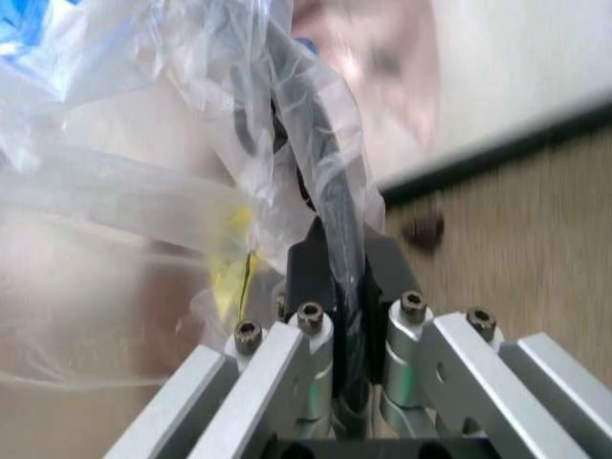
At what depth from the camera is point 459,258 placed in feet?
1.479

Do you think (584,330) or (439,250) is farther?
(439,250)

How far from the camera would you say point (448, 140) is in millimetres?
454

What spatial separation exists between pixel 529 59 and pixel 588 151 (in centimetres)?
14.7

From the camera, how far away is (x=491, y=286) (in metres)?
0.407

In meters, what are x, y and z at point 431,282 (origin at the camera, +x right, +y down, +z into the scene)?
(0.192, 0.057, 0.458)

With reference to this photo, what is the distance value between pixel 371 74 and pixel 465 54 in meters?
0.113

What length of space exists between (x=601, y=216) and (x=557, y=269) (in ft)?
0.231

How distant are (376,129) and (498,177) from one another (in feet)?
0.692

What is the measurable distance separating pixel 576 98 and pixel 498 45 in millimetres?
137

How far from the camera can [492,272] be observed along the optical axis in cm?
42.0

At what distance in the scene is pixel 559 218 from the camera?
1.335ft

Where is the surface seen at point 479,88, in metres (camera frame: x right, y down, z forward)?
(0.225, -0.136, 0.391)

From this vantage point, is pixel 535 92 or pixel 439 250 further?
pixel 439 250

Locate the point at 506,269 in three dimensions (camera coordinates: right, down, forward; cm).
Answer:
(27.5, 3.8, 41.4)

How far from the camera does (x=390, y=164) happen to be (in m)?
0.485

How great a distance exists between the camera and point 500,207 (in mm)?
458

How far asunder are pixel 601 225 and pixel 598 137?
10.3 cm

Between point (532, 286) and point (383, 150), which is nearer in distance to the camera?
point (532, 286)

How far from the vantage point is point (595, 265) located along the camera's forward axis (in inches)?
14.05

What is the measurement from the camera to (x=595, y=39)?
350 mm
